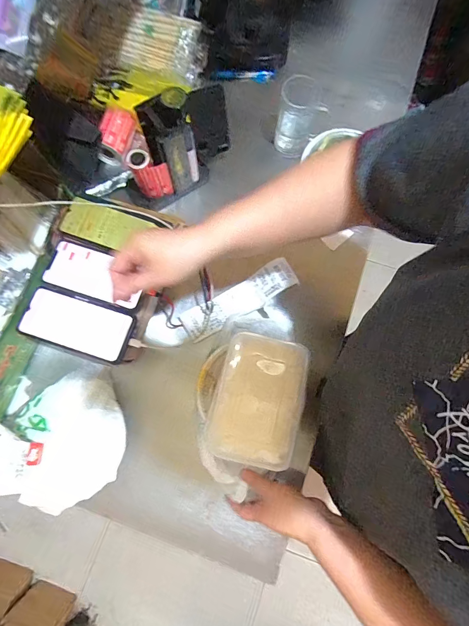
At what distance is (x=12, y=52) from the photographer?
342mm

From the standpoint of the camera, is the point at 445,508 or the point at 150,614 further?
the point at 150,614

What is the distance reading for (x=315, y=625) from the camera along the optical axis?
1.116 metres

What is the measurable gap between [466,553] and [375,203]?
0.282m

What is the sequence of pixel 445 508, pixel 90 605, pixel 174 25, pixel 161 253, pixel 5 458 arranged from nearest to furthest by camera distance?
pixel 445 508, pixel 161 253, pixel 5 458, pixel 174 25, pixel 90 605

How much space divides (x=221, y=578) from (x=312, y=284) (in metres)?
1.150

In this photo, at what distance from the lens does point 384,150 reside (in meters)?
0.297

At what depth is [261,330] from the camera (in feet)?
1.775

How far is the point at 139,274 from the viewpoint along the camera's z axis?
0.356 metres

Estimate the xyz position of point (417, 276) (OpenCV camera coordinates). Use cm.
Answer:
(15.5, -3.1, 27.9)

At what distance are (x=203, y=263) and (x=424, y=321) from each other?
21.5 cm

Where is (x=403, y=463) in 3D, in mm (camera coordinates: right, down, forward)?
(142, 126, 277)

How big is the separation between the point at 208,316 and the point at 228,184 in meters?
0.292

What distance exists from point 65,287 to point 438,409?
48.7 centimetres

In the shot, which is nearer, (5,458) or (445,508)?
(445,508)

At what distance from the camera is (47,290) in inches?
19.26

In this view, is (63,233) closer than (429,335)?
No

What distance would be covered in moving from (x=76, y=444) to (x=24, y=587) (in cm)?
104.7

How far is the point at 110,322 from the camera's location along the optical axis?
1.576ft

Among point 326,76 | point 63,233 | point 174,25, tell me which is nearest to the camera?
point 63,233

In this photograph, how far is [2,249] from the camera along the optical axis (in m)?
0.520

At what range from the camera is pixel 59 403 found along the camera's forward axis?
483mm

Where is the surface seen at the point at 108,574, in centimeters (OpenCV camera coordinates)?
(-43.7, 90.9, 114.5)
